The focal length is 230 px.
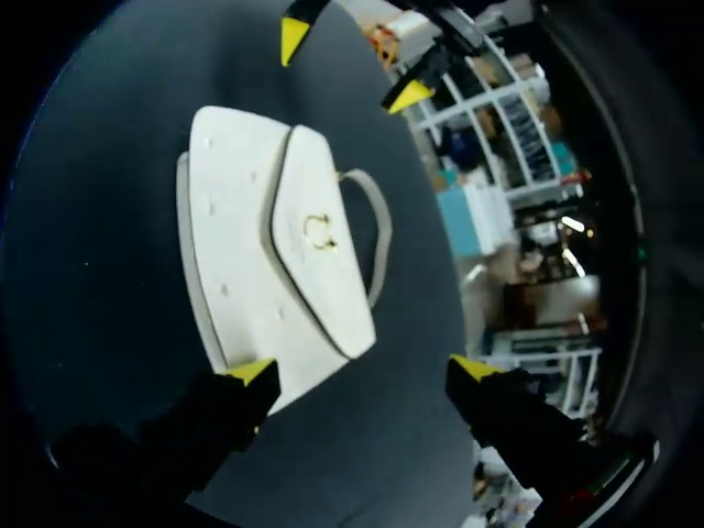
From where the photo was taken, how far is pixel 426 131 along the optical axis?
101.28 inches

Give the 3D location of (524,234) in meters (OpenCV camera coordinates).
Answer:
(2.904, -0.697, 3.458)

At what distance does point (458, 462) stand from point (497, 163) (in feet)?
9.16

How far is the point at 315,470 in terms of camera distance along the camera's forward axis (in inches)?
7.08

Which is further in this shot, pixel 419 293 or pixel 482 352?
pixel 482 352

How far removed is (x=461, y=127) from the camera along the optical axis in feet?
8.17

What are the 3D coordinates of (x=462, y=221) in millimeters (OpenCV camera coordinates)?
(725, -378, 1572)

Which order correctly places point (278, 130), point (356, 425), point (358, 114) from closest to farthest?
point (278, 130) → point (356, 425) → point (358, 114)

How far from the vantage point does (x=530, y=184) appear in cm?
187.8

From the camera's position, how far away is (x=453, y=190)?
153.9 centimetres

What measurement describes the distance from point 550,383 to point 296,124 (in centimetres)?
385.8

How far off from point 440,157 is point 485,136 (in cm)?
66.5

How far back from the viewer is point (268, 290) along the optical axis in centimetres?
13.0

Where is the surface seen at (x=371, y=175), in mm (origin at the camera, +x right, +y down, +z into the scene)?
(12, -141, 317)

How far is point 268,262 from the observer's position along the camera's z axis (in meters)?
0.13

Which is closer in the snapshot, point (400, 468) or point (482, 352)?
point (400, 468)

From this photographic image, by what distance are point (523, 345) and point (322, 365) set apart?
3242mm

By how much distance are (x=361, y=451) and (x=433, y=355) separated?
20.8 cm

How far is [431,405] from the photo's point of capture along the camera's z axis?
1.176 feet

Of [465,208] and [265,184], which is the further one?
[465,208]

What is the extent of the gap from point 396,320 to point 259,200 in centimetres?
23.8

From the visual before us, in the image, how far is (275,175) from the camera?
0.469 ft

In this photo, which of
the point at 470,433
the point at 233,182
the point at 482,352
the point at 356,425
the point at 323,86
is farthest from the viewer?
the point at 482,352
